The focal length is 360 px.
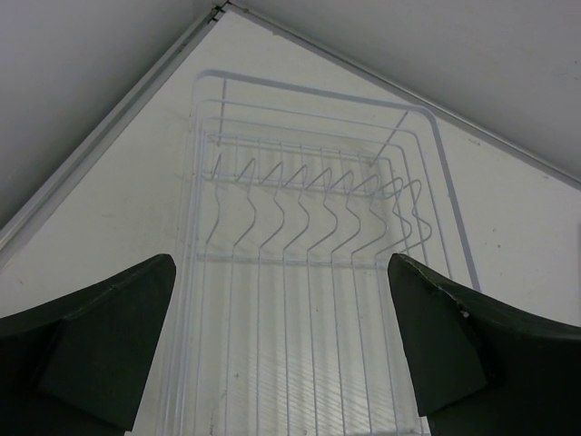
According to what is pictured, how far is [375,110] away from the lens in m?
0.57

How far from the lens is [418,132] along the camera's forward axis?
57.4cm

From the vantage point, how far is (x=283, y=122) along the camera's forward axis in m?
0.52

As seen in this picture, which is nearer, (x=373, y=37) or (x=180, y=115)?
(x=180, y=115)

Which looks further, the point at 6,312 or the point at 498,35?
the point at 498,35

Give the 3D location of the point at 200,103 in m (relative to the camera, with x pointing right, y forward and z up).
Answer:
(-0.129, 0.489, 0.166)

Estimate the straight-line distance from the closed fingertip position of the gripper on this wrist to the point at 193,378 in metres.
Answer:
0.26

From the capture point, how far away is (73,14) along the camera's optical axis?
0.40m

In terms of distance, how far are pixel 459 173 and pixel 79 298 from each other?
0.57 meters

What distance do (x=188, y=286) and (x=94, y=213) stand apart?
5.35 inches

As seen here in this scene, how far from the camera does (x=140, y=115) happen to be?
0.46 meters

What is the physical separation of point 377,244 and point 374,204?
0.06 meters

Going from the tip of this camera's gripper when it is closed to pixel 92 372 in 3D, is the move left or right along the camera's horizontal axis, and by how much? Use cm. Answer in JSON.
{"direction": "left", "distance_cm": 4.5}

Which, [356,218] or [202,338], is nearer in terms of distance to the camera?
[202,338]

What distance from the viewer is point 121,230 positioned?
395mm

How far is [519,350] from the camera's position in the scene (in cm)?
6.3

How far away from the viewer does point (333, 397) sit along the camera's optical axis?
0.38 meters

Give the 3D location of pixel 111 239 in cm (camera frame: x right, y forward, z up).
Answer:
(-20.1, 38.9, -1.8)

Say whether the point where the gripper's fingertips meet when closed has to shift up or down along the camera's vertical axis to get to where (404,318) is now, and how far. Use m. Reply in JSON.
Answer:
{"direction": "down", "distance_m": 0.019}

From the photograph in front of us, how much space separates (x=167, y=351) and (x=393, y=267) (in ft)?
0.96

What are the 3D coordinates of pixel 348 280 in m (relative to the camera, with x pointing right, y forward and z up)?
(0.068, 0.436, -0.070)

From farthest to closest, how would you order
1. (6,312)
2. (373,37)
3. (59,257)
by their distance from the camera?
(373,37), (59,257), (6,312)

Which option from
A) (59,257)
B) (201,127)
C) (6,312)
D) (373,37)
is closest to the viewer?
(6,312)

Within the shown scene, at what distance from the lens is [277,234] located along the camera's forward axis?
43.8 cm

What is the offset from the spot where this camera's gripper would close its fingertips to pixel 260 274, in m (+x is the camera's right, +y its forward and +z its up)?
(-0.031, 0.263, -0.044)

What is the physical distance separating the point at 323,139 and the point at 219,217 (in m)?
0.20

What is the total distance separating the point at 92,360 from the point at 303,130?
46.0cm
